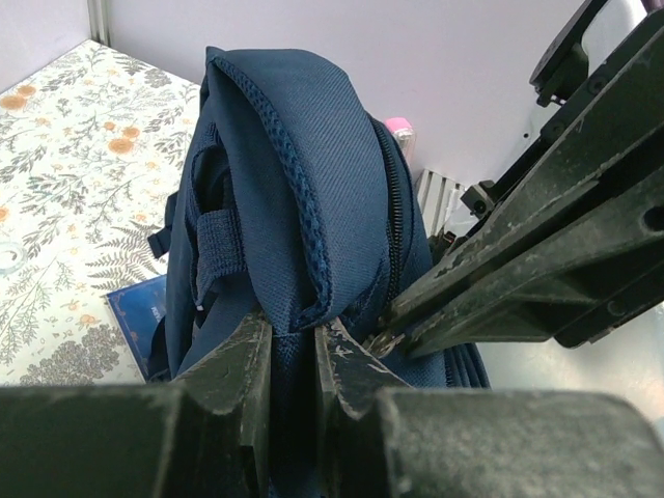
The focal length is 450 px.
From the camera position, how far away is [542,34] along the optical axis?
28.06 inches

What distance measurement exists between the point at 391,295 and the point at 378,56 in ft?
2.458

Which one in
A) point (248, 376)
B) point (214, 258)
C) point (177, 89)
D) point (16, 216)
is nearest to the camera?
point (248, 376)

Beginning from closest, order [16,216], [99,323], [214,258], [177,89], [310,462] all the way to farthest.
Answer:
1. [310,462]
2. [214,258]
3. [99,323]
4. [16,216]
5. [177,89]

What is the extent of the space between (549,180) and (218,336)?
4.44 inches

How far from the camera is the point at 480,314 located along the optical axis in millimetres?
147

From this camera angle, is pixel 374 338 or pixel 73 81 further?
pixel 73 81

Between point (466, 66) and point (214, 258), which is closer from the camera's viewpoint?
point (214, 258)

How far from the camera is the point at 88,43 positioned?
34.93 inches

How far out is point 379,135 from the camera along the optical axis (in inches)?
5.86

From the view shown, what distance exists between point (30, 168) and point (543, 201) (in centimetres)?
74.7

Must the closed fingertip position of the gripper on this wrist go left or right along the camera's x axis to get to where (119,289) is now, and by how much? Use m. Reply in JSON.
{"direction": "left", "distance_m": 0.269}

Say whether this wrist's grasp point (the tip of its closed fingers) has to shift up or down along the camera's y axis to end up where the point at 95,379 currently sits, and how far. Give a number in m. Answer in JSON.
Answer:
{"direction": "down", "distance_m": 0.132}

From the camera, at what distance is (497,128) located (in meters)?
0.836

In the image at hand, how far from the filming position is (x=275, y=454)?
111 mm

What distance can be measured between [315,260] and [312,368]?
1.09 inches

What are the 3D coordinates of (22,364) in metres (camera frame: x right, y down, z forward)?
(-0.357, 0.133, 0.485)

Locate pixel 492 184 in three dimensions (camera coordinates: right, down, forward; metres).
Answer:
(0.071, -0.029, 0.204)

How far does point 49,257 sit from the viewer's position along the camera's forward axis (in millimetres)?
575

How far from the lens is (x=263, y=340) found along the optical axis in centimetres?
10.3

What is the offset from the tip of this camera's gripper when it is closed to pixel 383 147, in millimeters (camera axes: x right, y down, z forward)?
(29, -54, 1)

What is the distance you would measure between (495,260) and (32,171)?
0.735m

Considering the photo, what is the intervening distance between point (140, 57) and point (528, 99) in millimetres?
775

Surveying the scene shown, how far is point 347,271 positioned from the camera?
0.400 feet

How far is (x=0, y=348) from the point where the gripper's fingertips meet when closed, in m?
0.514

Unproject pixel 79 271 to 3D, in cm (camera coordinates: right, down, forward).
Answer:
(-34.1, 3.0, 57.6)

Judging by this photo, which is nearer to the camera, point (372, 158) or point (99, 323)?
point (372, 158)
